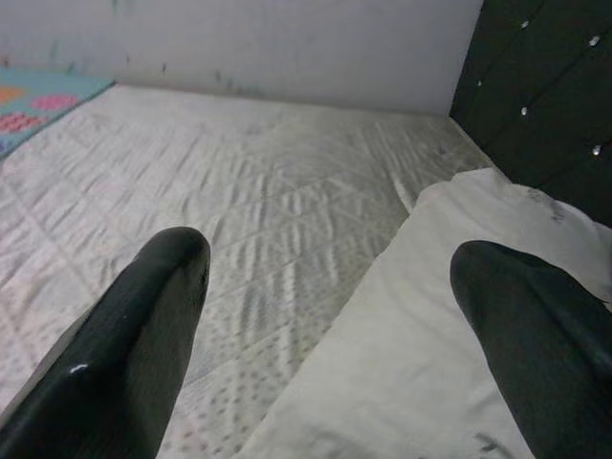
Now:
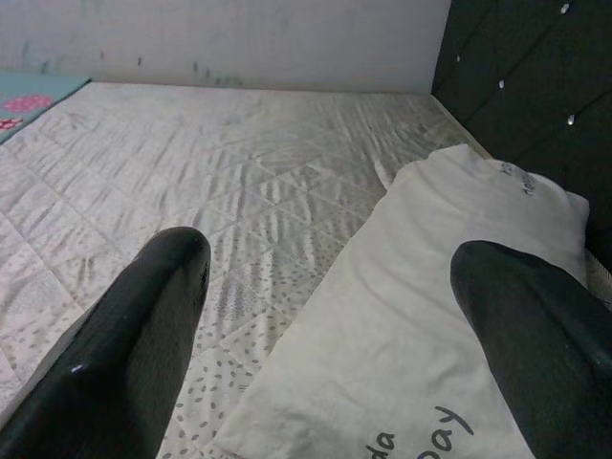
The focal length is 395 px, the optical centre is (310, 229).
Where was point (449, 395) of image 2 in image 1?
[491, 423]
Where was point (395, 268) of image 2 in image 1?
[430, 288]
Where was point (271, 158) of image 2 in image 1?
[292, 170]
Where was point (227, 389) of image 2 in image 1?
[250, 402]
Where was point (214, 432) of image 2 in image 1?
[238, 447]
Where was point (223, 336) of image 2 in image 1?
[246, 346]
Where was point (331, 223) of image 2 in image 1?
[353, 239]
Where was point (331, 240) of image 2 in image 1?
[353, 256]
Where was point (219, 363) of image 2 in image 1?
[242, 375]
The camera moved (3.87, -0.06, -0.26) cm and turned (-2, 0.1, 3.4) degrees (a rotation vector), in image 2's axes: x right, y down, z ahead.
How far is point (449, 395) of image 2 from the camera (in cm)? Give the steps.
In image 1: (491, 423)
Lens distortion: small
With the camera's turn undone = (491, 423) rotated by (2, -0.1, -3.4) degrees = (498, 395)
Parallax in x = 498 − 449 = 49 px
Pixels from centre = 498 − 310 = 188 px
Depth = (focal length × move right − pixels from centre × move ahead) ÷ parallax = (395 × 3.87 − 188 × (-0.26)) ÷ 49 = (1528.65 − (-48.88)) ÷ 49 = 1577.53 ÷ 49 = 32.2 cm
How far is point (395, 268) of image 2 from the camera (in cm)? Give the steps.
In image 1: (430, 288)
Lens distortion: small
With the camera's turn undone = (430, 288) rotated by (2, -0.1, -3.4) degrees = (432, 267)
Parallax in x = 432 − 395 = 37 px
Pixels from centre = 432 − 310 = 122 px
Depth = (focal length × move right − pixels from centre × move ahead) ÷ parallax = (395 × 3.87 − 122 × (-0.26)) ÷ 37 = (1528.65 − (-31.72)) ÷ 37 = 1560.37 ÷ 37 = 42.2 cm
